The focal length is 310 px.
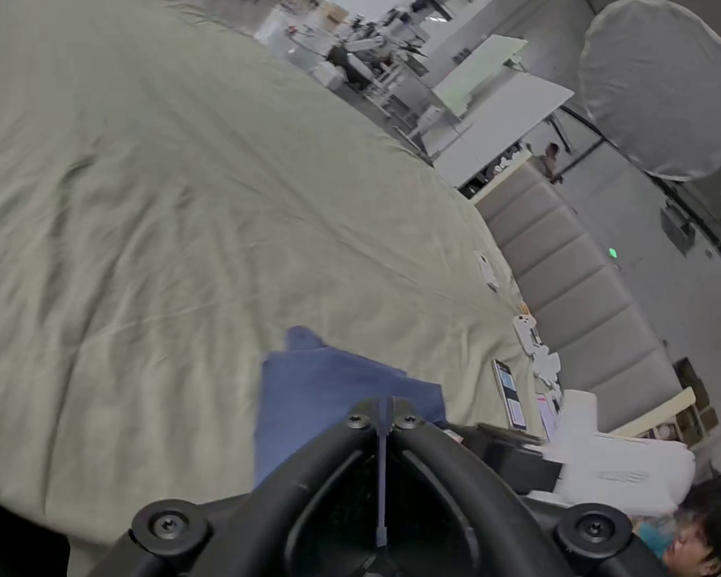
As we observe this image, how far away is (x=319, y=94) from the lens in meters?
0.79

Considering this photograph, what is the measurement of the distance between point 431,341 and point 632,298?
765mm

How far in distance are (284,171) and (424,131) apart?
4.50 meters

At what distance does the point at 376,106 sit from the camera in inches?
143.34

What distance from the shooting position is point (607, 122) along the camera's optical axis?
980 millimetres

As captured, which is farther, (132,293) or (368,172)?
(368,172)

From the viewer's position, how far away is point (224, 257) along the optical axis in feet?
0.92

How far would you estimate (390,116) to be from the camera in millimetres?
3877

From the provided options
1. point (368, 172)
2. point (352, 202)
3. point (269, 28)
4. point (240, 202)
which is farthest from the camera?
point (269, 28)

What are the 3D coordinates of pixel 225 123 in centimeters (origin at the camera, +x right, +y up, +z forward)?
(-21.0, 24.5, 39.4)

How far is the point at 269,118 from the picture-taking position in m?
0.49

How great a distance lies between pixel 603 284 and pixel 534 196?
47.9 centimetres

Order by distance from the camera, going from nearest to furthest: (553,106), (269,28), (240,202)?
(240,202), (553,106), (269,28)

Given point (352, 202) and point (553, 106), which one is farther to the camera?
point (553, 106)

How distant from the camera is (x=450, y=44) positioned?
4.37m

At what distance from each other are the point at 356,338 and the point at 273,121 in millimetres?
428

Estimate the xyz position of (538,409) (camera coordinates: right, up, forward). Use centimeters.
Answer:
(41.0, -29.2, 60.6)

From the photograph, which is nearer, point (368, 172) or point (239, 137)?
point (239, 137)

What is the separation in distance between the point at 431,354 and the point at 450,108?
3.85m

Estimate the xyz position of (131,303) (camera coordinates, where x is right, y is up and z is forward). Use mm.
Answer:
(-175, -15, 193)

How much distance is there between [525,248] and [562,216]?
196 mm

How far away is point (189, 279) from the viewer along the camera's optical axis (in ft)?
0.79

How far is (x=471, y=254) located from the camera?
0.86 m
